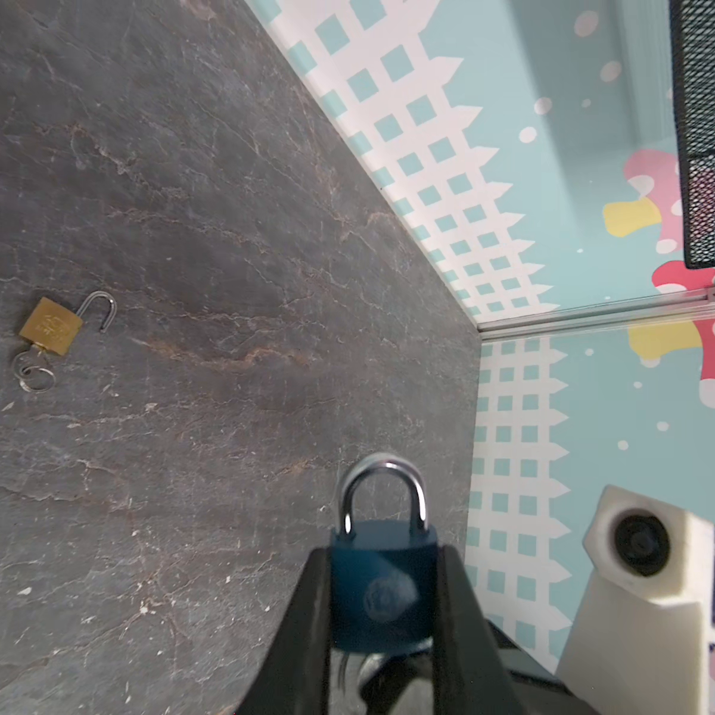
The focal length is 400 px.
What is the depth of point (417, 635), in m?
0.09
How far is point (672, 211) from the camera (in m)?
0.57
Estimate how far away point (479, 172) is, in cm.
57.2
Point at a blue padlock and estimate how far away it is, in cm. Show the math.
Pixel: (383, 555)
Opposite edges: (331, 553), (437, 553)
Span in pixels = 437 - 331 = 106 px
True span ≈ 2.3 cm
Depth = focal length * true span / span in pixels = 400 * 2.3 / 106 = 8.7 cm
